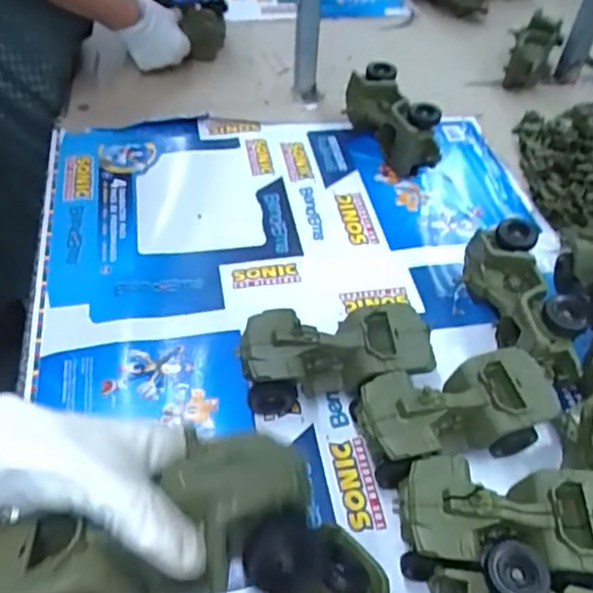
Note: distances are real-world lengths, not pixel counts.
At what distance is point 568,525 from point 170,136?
682 mm

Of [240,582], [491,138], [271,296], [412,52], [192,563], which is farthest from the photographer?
[412,52]

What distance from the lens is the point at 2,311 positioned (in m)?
1.06

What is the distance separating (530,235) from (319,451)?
0.32m

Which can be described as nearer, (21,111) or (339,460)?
(339,460)

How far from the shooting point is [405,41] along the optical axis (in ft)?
3.72

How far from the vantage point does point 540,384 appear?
536 millimetres

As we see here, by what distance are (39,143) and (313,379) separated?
0.59 m

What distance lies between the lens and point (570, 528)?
1.595 feet

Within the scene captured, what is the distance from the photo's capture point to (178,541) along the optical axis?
0.984 ft

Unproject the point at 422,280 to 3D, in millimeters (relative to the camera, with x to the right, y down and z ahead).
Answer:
(150, -19, 720)

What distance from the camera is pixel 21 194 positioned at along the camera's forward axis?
3.121 feet

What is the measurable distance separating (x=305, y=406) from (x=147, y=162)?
1.377 ft

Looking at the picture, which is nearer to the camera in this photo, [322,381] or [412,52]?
[322,381]

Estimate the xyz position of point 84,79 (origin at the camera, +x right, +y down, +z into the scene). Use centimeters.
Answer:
(-33.0, -33.9, 94.7)

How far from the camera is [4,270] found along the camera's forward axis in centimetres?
102.6

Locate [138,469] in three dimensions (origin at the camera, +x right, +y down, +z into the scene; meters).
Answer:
(-0.084, 0.092, 0.323)

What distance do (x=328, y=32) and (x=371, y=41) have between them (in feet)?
0.26

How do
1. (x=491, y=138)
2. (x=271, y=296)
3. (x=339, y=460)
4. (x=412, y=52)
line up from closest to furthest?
(x=339, y=460) < (x=271, y=296) < (x=491, y=138) < (x=412, y=52)

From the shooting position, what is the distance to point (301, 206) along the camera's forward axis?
780 millimetres

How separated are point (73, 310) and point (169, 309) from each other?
0.333 ft

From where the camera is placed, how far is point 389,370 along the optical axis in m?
0.55

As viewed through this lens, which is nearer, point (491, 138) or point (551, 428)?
point (551, 428)
